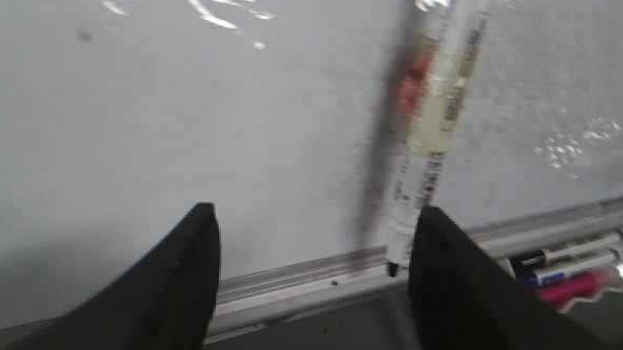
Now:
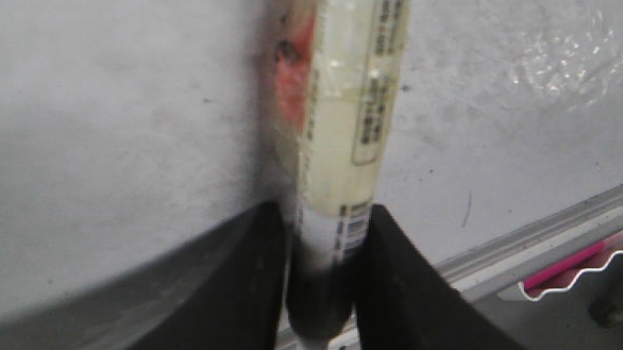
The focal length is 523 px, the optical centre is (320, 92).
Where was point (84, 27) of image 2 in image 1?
[323, 53]
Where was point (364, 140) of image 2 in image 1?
[447, 118]
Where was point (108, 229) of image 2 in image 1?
[307, 156]
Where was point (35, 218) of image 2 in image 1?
[281, 143]
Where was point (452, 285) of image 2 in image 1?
on the gripper
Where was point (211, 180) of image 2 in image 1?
[356, 140]
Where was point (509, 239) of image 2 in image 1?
[516, 222]
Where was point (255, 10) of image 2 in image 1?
[394, 54]
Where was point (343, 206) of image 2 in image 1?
[431, 152]
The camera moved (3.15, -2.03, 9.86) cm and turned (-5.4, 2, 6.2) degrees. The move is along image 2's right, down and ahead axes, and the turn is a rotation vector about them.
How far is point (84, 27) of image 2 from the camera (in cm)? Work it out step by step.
Same point in image 1: (323, 53)
Lens distortion: small
Without the rotation = (323, 53) rotated by (5.4, -2, -6.2) degrees = (298, 4)
Disparity in x = 298 - 84 = 214 px
Pixels from centre = 298 - 320 = -22 px
Depth = (focal length · move right - pixels from centre · move ahead) / disparity = (523 · 3.15 - (-22) · 9.86) / 214 = (1647.45 - (-216.92)) / 214 = 1864.37 / 214 = 8.7 cm
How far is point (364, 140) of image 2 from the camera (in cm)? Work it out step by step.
Same point in image 1: (447, 118)
Lens distortion: small
Without the rotation = (447, 118) rotated by (5.4, -2, -6.2) degrees = (427, 56)
Disparity in y = 56 - 140 = -84 px
Pixels from centre = 56 - 92 = -36 px
Depth = (focal length · move down - pixels from centre · move ahead) / disparity = (523 · (-2.03) - (-36) · 9.86) / (-84) = (-1061.69 - (-354.96)) / (-84) = -706.73 / (-84) = 8.4 cm
